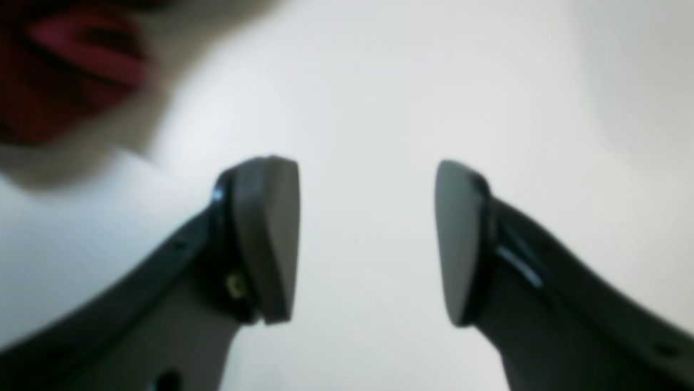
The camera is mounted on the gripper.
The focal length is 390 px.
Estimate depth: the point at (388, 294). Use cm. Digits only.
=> 19.5
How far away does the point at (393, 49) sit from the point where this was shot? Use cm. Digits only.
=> 24.2
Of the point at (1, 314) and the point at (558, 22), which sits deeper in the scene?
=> point at (558, 22)
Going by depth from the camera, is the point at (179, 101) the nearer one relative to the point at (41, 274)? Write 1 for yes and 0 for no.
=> 0
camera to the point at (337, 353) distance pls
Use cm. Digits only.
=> 18.4
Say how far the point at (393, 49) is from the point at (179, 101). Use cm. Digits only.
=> 12.7
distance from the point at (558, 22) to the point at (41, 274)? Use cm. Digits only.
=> 33.6
